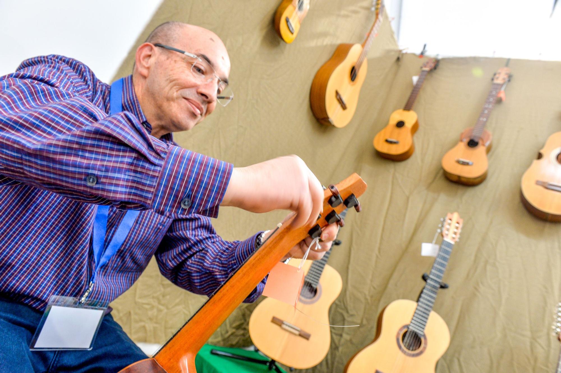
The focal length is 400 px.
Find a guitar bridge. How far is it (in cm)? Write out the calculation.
Position in the image: (290, 328)
Endpoints: (271, 319), (309, 337)
Span in pixels = sqrt((309 - 271)^2 + (337 - 319)^2) = 42 px
Real span ≈ 16.8 cm
Distance = focal length * real span / span in pixels = 400 * 16.8 / 42 = 160.0 cm
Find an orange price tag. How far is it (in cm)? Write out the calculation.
Position in the image: (284, 283)
Endpoints: (278, 299), (291, 265)
Span in pixels = sqrt((291 - 278)^2 + (299 - 265)^2) = 36 px
Real span ≈ 6.5 cm
Distance = focal length * real span / span in pixels = 400 * 6.5 / 36 = 72.2 cm
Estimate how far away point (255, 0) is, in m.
1.65
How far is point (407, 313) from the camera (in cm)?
157.8
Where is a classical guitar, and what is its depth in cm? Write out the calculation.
Position in the image: (300, 324)
Endpoints: (273, 359), (345, 210)
Span in pixels = sqrt((345 - 273)^2 + (359 - 210)^2) = 165 px
Real span ≈ 67.4 cm
Distance = focal length * real span / span in pixels = 400 * 67.4 / 165 = 163.4 cm
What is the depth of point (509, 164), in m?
2.00
